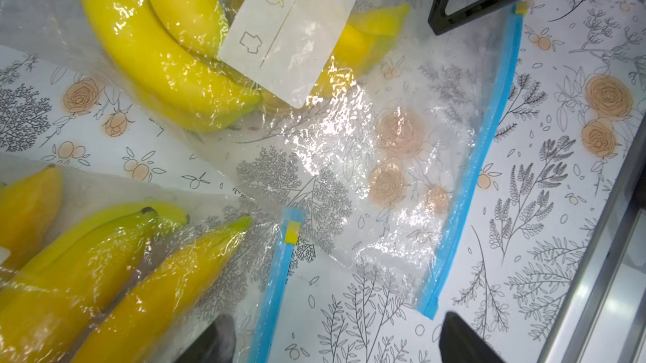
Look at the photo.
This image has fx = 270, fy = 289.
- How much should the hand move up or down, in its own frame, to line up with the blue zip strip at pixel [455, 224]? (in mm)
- Down by 34 mm.
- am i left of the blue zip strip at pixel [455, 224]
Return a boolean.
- True
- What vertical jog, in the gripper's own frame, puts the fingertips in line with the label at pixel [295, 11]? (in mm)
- Up by 93 mm.
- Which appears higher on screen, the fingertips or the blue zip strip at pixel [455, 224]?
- The blue zip strip at pixel [455, 224].
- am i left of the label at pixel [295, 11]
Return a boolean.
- False
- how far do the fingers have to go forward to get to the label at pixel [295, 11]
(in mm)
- About 119 mm.
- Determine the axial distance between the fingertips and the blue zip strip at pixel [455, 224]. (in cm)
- About 9.8 cm.
